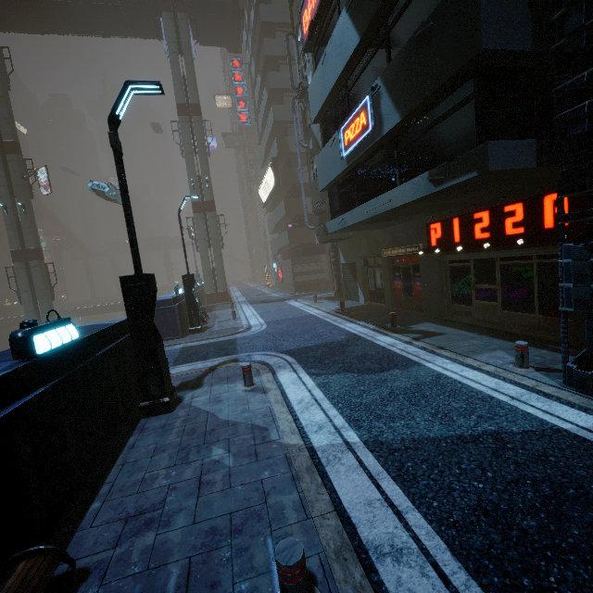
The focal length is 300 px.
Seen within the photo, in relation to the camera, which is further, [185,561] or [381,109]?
[381,109]

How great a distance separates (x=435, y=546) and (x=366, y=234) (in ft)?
48.4

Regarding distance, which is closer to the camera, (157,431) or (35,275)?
(157,431)

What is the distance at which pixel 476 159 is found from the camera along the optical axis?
17.9ft

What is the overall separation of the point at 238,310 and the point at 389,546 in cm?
1975

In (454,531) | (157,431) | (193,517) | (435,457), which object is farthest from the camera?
(157,431)

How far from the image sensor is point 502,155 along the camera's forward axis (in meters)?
5.27

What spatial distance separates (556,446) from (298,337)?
331 inches

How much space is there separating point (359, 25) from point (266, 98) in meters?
26.2

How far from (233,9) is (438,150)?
115ft

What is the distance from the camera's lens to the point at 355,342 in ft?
32.9

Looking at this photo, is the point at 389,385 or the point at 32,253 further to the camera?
the point at 32,253

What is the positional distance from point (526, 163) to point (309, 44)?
11.7 metres

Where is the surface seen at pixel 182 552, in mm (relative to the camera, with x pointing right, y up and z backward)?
(-1196, -2678, -3100)

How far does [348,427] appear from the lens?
5.02 m

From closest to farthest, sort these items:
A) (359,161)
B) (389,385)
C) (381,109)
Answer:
(389,385), (381,109), (359,161)

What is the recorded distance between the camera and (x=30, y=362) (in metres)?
3.85

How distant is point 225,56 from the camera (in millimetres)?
68375

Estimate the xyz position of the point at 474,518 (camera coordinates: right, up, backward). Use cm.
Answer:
(185, -230, -308)

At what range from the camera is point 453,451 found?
4113 mm

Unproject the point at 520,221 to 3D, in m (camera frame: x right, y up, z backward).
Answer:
(5.75, 1.92, -7.62)

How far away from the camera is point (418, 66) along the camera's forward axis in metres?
6.53

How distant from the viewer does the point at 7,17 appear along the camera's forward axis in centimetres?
2781
